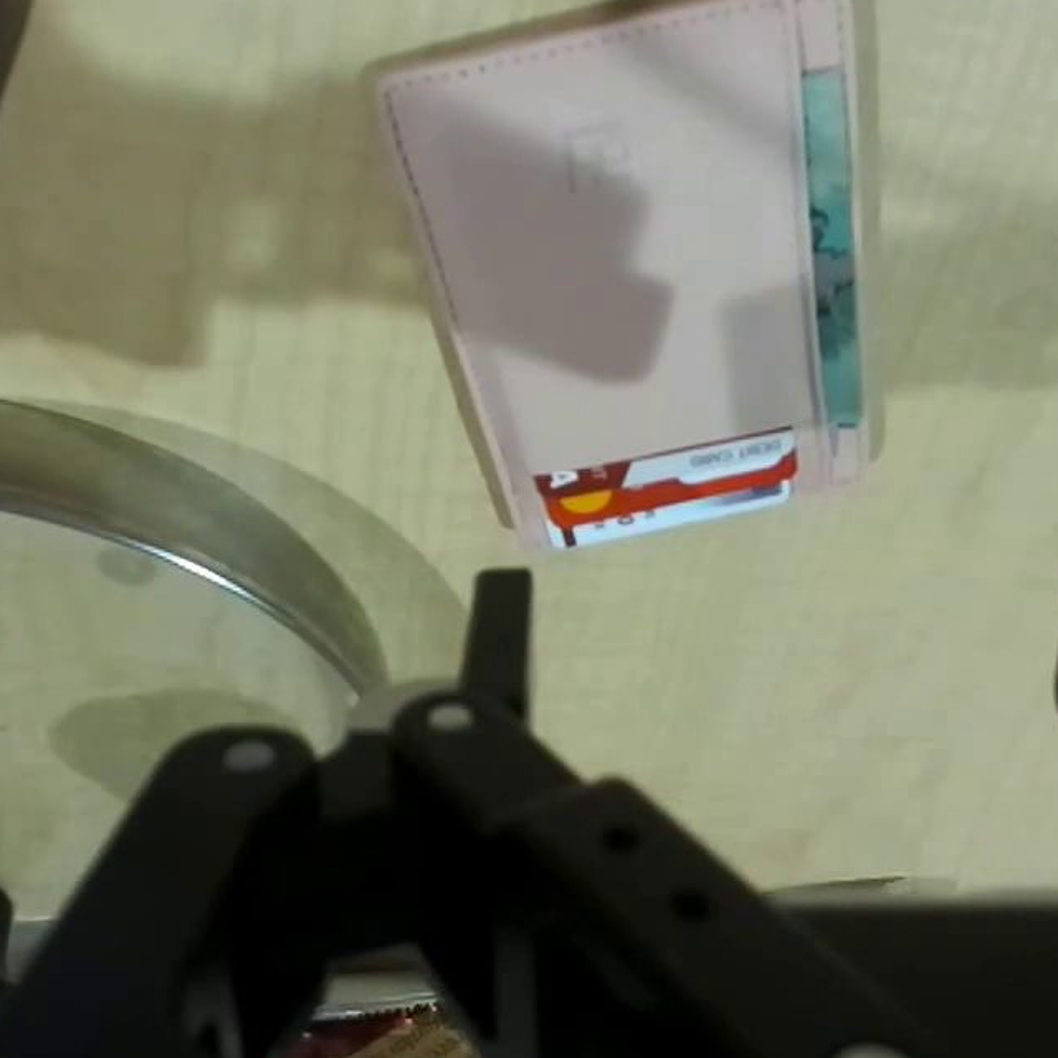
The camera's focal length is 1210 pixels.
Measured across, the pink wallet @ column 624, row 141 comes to 84 mm.
